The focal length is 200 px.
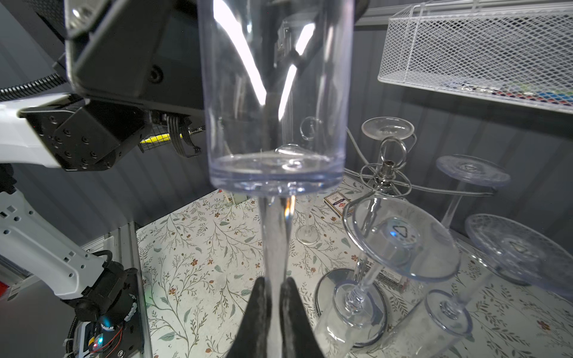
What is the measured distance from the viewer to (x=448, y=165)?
25.5 centimetres

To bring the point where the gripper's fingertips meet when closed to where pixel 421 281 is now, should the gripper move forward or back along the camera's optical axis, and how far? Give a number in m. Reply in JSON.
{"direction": "forward", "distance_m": 0.037}

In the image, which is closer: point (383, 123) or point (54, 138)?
point (54, 138)

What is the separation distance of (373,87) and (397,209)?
534mm

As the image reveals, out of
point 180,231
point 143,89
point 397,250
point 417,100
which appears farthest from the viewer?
point 180,231

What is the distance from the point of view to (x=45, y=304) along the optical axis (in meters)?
0.508

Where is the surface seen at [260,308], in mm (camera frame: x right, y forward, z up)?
(-5, 70, -44)

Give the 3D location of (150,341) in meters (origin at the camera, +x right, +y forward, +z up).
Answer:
(-0.264, 0.421, -0.330)

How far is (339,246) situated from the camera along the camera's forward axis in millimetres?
538

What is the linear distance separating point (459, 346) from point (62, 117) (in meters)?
0.633

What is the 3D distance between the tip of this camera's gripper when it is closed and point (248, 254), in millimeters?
488

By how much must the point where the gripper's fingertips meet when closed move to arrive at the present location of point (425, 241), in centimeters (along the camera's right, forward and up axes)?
(11.0, 5.1, 0.5)

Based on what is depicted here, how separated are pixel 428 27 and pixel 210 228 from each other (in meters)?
0.679

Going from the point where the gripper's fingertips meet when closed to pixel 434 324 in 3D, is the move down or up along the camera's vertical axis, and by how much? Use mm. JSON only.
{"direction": "down", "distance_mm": 103}

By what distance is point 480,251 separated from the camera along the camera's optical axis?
159 millimetres

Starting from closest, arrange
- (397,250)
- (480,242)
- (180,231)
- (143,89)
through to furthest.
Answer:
1. (143,89)
2. (397,250)
3. (480,242)
4. (180,231)

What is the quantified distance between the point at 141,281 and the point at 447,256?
2.124ft

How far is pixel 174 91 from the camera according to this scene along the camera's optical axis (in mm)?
87

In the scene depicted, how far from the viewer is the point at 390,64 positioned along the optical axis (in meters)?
0.408

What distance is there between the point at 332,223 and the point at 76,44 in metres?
0.606

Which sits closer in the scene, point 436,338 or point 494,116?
point 436,338

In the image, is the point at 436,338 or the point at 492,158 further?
the point at 492,158

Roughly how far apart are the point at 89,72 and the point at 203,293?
52.7 centimetres

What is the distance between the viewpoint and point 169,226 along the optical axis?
663 mm

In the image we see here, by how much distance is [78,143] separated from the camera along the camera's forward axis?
169 millimetres

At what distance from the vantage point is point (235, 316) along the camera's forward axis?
1.434 feet

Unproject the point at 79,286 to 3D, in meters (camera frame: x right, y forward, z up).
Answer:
(-0.347, 0.353, -0.186)
